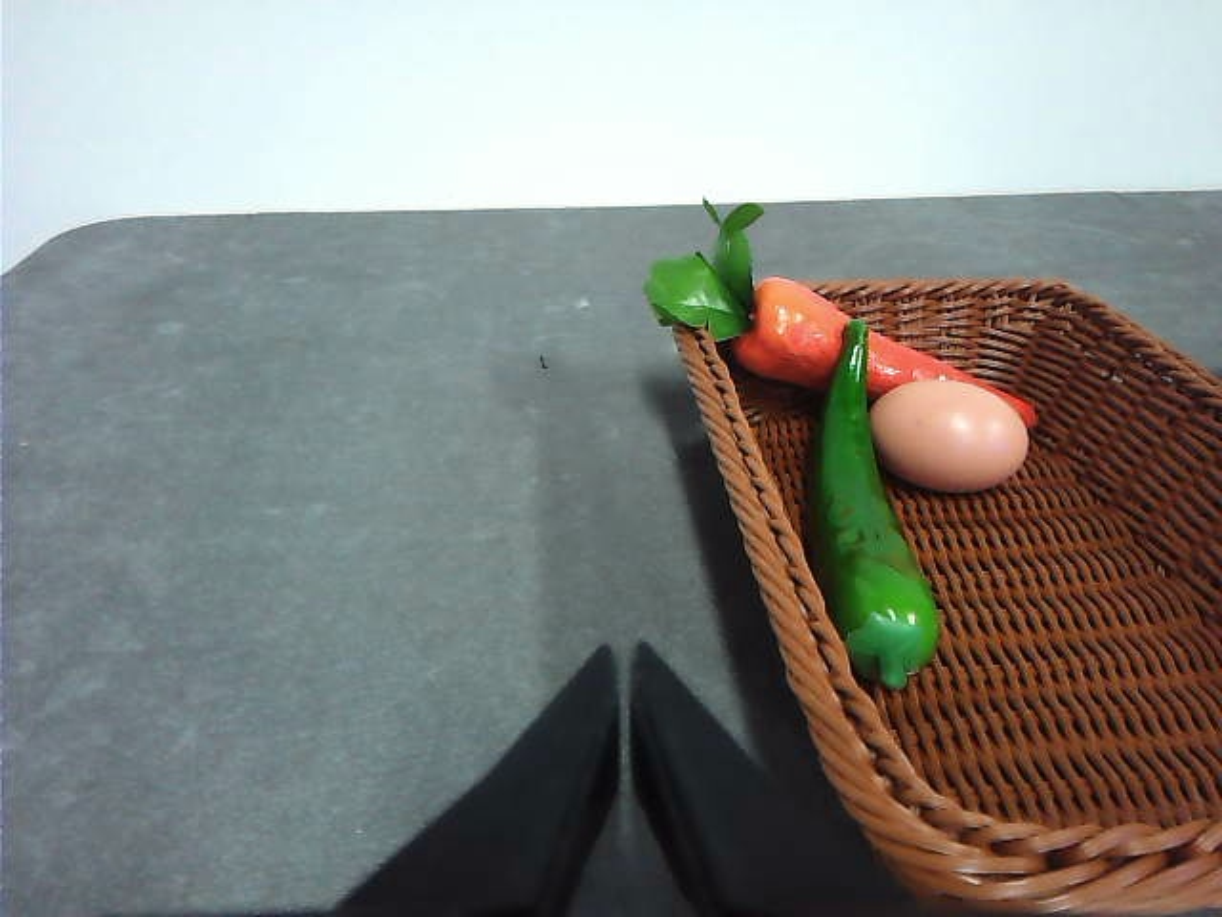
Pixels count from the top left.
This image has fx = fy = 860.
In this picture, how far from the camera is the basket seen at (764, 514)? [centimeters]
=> 25.5 cm
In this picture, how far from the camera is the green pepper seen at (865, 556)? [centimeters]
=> 27.0 cm
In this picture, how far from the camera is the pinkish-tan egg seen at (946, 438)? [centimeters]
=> 33.2 cm
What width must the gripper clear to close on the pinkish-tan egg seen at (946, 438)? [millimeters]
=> 58 mm
